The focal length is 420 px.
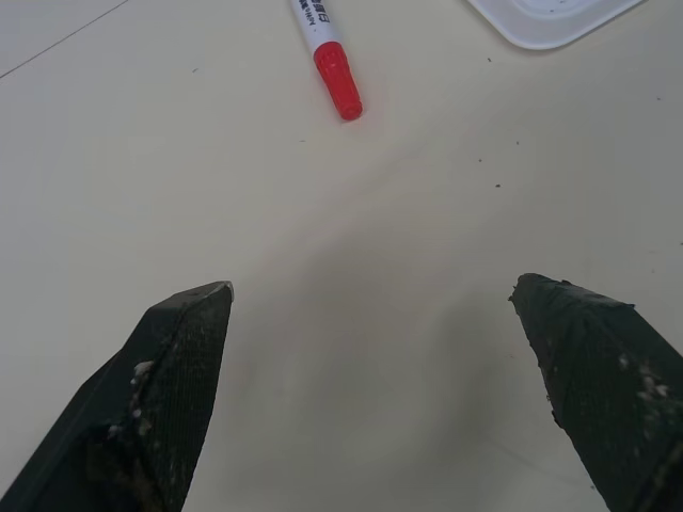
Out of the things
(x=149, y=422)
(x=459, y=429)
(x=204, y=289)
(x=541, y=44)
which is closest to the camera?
(x=149, y=422)

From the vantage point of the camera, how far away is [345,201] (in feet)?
0.544

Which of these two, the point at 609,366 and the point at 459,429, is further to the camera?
the point at 459,429

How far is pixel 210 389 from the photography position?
84 millimetres

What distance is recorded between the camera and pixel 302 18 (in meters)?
0.191

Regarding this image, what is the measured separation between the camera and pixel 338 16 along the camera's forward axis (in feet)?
0.639

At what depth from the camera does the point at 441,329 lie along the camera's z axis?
140mm

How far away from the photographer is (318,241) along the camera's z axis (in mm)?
161

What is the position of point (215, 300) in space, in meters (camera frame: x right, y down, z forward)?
(-0.027, 0.009, 0.090)

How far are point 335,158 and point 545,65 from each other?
0.095 meters

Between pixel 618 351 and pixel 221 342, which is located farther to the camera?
pixel 221 342

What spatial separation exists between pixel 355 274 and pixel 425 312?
0.093 ft

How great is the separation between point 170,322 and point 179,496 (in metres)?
0.029

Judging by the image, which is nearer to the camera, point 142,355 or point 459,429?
point 142,355

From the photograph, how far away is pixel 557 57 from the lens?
6.80 inches

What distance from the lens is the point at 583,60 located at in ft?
0.559

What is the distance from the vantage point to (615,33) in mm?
171

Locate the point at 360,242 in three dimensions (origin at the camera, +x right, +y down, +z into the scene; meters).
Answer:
(0.007, -0.006, 0.159)

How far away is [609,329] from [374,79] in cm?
14.7

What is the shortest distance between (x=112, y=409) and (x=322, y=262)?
0.343 feet

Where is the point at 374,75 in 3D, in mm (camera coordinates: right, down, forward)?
(14, -80, 183)

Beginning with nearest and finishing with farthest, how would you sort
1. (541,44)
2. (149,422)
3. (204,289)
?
(149,422) < (204,289) < (541,44)
